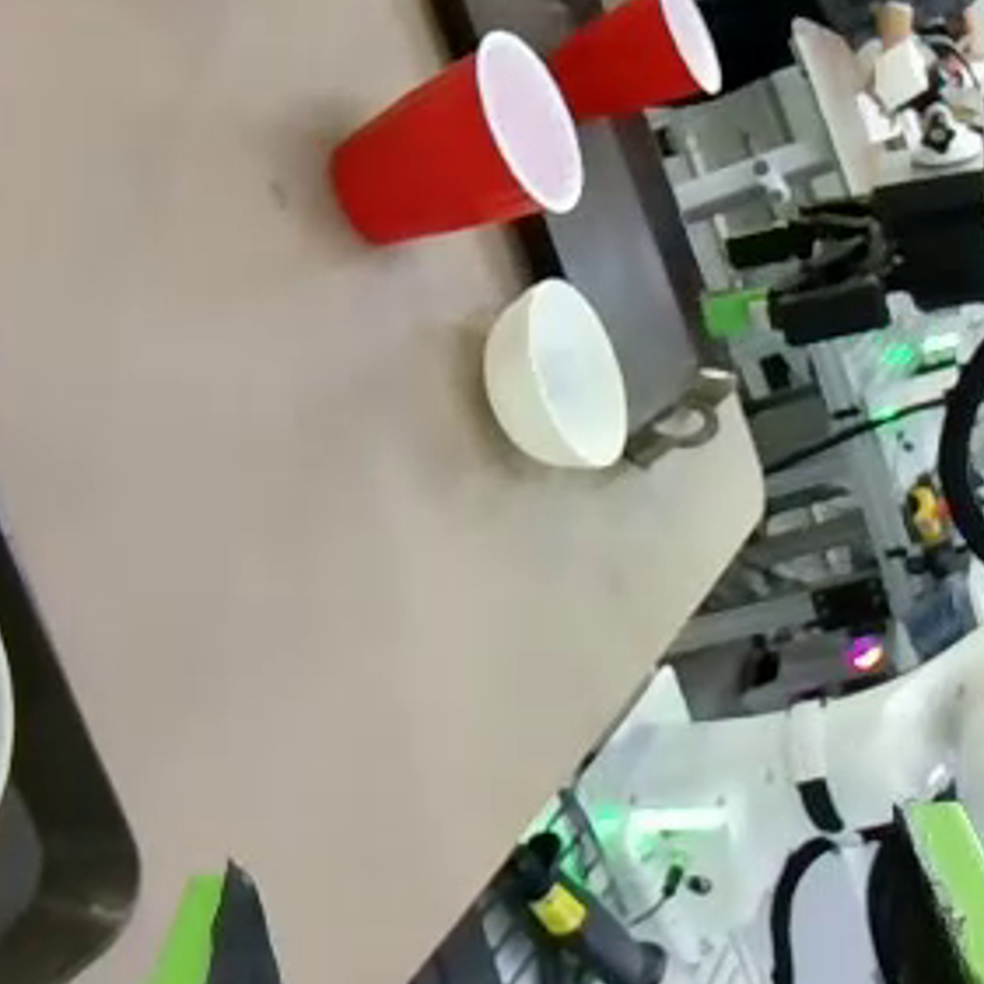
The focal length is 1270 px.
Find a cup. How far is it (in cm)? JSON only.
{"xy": [484, 145], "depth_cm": 61.4}
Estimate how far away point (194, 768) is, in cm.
48.8
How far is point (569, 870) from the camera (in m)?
0.921
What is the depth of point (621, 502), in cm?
90.0
